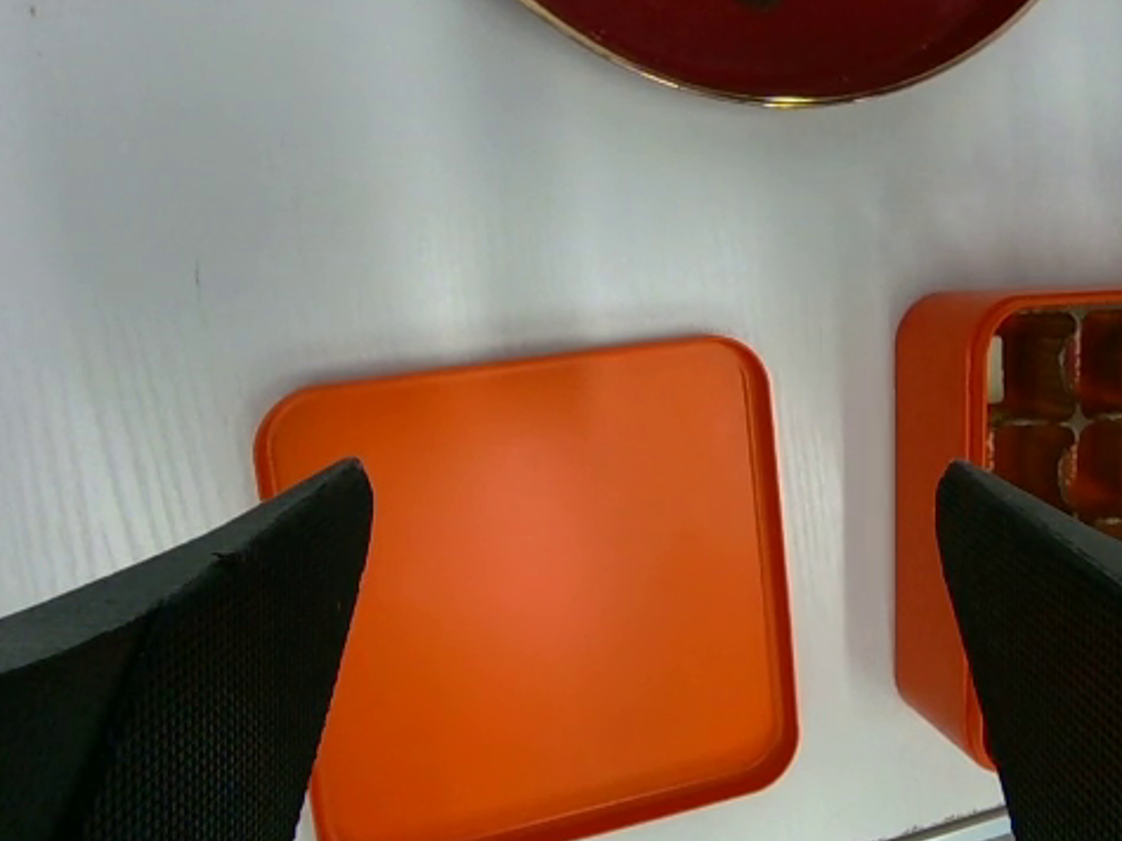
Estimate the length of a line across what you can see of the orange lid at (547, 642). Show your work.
Physical size ≈ 18.7 cm
Endpoints: (501, 364), (579, 834)
Size in pixels = sqrt((579 - 501)^2 + (834 - 364)^2) = 476 px
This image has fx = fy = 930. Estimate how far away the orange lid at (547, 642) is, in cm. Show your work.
Depth = focal length * physical size / size in pixels = 930 * 18.7 / 476 = 36.5 cm
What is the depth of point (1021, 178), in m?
0.389
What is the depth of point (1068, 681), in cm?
10.3
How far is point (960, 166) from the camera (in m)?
0.380
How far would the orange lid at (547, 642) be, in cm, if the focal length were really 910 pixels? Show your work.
Depth = focal length * physical size / size in pixels = 910 * 18.7 / 476 = 35.8 cm
